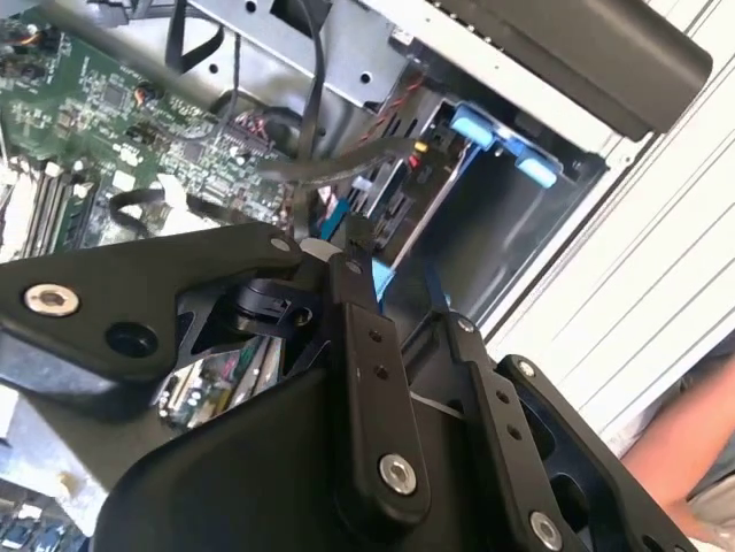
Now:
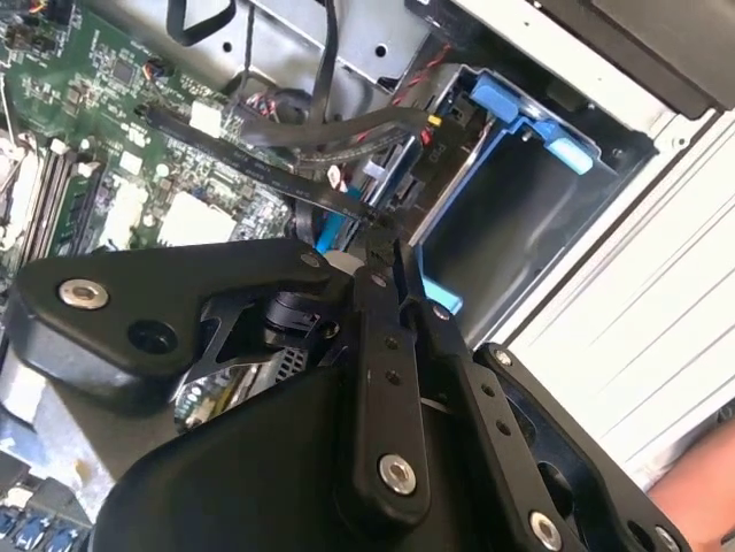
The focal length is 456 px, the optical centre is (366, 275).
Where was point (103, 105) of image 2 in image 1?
[95, 127]
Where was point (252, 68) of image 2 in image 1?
[239, 89]
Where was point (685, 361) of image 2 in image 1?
[647, 338]
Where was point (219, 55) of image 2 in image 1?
[207, 77]
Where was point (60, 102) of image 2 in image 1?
[51, 126]
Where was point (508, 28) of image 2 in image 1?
[479, 70]
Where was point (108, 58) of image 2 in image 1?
[98, 82]
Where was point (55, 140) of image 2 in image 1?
[50, 164]
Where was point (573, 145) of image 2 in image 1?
[540, 164]
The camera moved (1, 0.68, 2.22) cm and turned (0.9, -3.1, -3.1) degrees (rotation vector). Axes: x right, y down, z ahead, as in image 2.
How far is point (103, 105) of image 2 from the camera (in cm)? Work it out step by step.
In image 1: (95, 127)
Lens distortion: small
With the camera's turn undone = (95, 127) rotated by (-0.9, 3.1, 3.1) degrees = (136, 126)
Disparity in x = 136 - 103 = 33 px
Pixels from centre = 136 - 366 = -230 px
Depth = (focal length * move right - pixels from centre * move ahead) / disparity = (456 * 1 - (-230) * 2.22) / 33 = (456 - (-510.6)) / 33 = 966.6 / 33 = 29.3 cm
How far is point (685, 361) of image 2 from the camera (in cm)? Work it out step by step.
In image 1: (647, 338)
Lens distortion: small
With the camera's turn undone = (647, 338) rotated by (-0.9, 3.1, 3.1) degrees = (679, 364)
Disparity in x = 679 - 685 = -6 px, too small to triangulate
Depth by eye ≈ 37.1 cm
